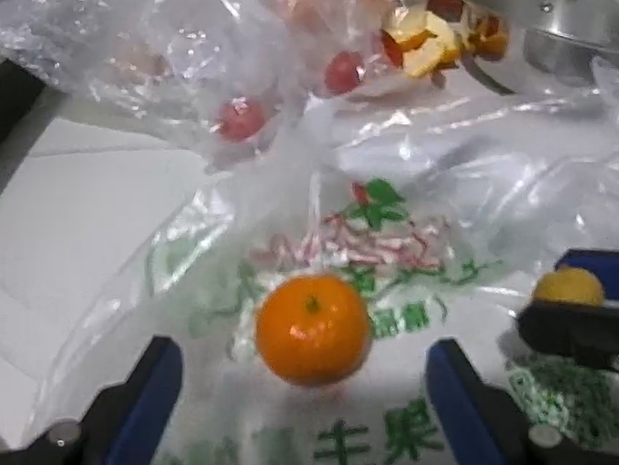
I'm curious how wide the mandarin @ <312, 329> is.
I'd estimate 40 mm.
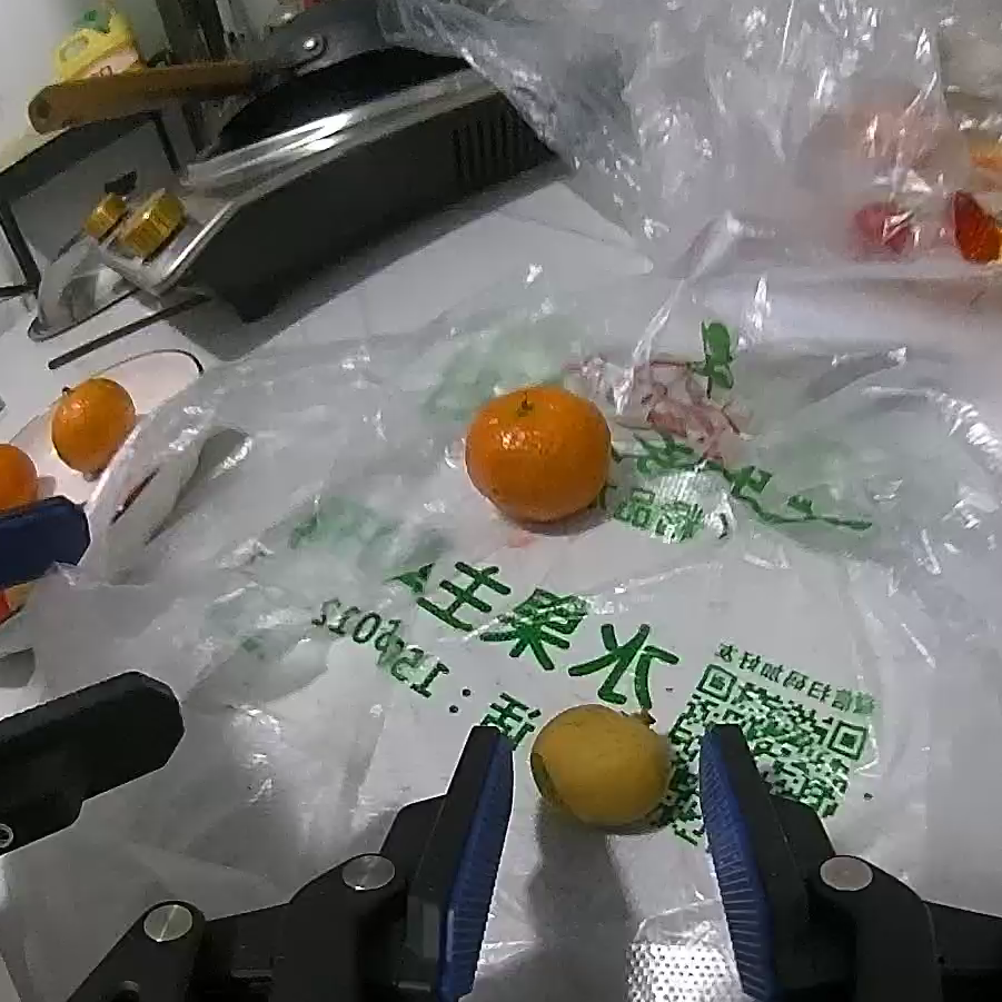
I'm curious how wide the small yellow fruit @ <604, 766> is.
I'd estimate 29 mm.
